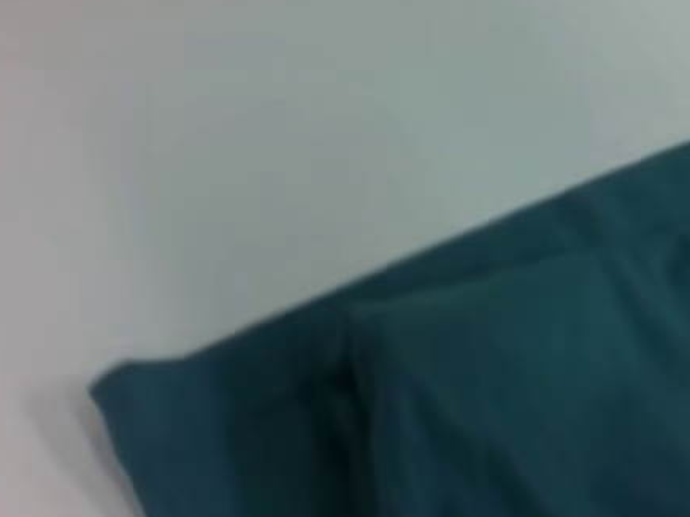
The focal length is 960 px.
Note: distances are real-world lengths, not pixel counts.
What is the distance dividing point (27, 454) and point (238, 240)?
0.288ft

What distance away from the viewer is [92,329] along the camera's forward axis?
0.839 ft

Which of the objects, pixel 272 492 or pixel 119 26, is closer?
pixel 272 492

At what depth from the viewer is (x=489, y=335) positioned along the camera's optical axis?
11.14 inches

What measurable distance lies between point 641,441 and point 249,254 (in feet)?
0.41

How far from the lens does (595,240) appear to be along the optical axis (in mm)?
325

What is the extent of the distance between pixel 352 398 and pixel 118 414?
0.194ft

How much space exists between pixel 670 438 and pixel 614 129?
0.14 meters

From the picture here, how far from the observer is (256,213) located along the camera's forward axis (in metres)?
0.30

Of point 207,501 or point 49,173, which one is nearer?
point 207,501

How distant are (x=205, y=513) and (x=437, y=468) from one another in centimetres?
6.0

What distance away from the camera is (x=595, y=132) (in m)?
0.37

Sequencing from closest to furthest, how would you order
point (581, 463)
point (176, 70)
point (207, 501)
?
point (207, 501), point (581, 463), point (176, 70)

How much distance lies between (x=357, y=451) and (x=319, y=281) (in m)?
0.06

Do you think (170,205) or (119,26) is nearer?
(170,205)

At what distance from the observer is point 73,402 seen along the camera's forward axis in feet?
0.79

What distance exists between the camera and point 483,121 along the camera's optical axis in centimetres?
35.7

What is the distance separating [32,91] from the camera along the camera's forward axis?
30.6 centimetres

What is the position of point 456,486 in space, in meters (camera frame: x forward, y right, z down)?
(0.245, 0.028, 0.058)

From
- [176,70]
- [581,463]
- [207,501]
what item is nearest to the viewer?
[207,501]

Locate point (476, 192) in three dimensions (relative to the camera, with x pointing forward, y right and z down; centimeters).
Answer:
(32.9, 4.5, -2.3)

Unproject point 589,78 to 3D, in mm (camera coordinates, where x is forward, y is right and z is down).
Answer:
(395, 100, -74)

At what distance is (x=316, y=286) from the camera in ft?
0.93
